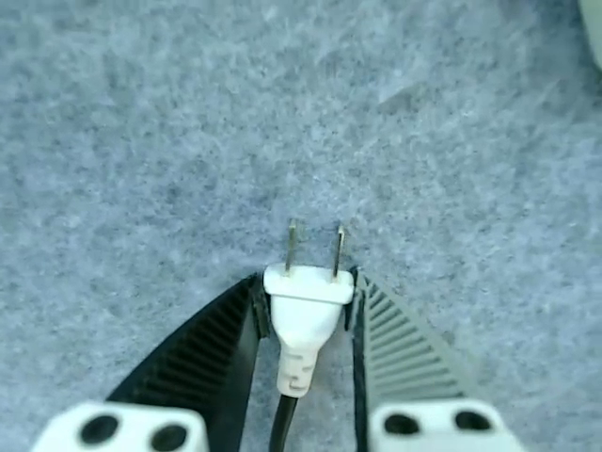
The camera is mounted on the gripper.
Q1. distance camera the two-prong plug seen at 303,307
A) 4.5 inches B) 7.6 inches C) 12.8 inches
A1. A) 4.5 inches

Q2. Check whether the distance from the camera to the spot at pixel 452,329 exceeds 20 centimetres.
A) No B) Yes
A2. A) No

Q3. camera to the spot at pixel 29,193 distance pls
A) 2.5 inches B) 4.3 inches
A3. B) 4.3 inches

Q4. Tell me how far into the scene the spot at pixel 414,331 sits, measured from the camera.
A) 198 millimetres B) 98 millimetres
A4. B) 98 millimetres

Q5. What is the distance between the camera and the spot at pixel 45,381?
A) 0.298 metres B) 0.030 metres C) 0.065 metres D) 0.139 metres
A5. D) 0.139 metres

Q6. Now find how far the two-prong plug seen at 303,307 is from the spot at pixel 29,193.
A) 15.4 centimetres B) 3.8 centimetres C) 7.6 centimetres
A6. C) 7.6 centimetres

